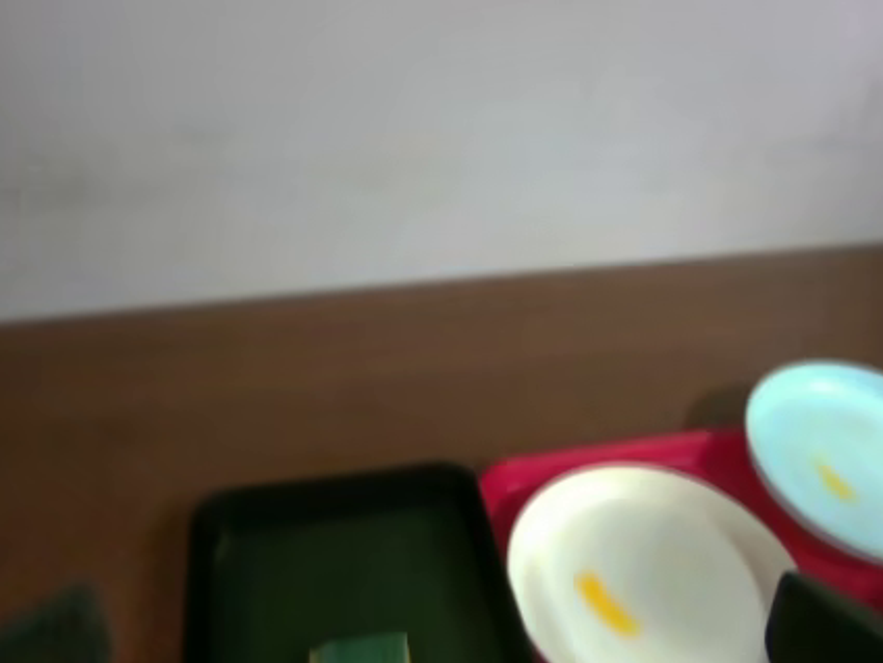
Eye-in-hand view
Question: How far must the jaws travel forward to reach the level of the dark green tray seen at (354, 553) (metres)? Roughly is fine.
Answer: 0.29 metres.

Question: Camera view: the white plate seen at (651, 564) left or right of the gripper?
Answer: Right.

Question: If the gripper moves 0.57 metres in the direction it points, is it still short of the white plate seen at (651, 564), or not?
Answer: No.

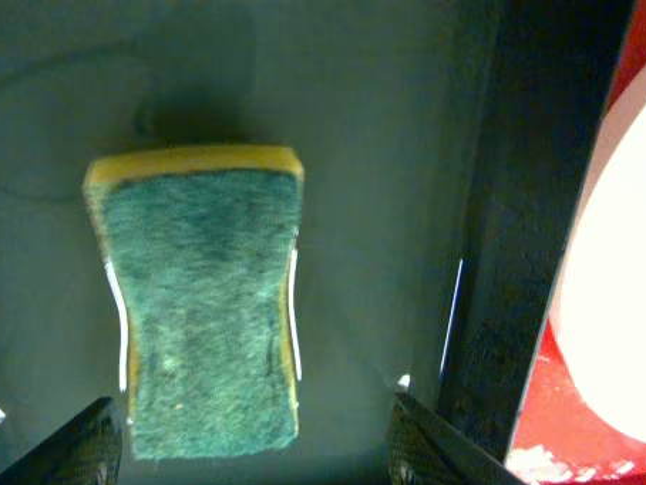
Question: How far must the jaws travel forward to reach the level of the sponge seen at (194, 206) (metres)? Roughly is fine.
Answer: 0.04 metres.

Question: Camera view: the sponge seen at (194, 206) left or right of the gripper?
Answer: Left.

